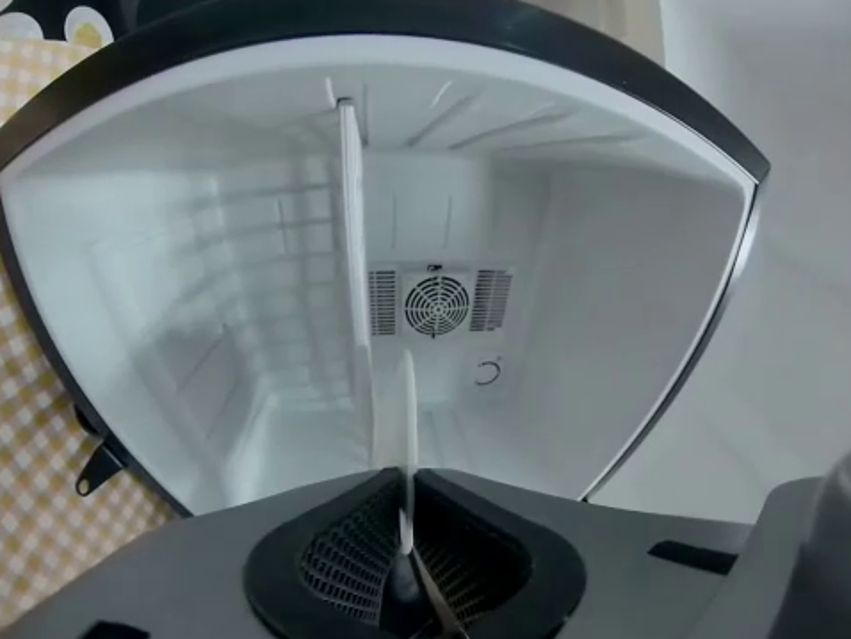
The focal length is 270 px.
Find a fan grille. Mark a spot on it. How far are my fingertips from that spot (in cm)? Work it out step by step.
Where the fingertips would meet: at (416, 462), depth ~ 11.0 cm
Fan grille: at (438, 303), depth ~ 32.0 cm
Ahead = object depth - fingertip depth = 32.0 - 11.0 = 21.0 cm
Right of the fingertips ~ 4.1 cm
Down from the fingertips ~ -9.6 cm
Distance = sqrt(ahead**2 + right**2 + down**2) = sqrt(21.0**2 + 4.1**2 + (-9.6)**2) = 23.5 cm
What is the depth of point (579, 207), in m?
0.221
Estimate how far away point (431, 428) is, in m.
0.380
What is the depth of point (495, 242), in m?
0.292
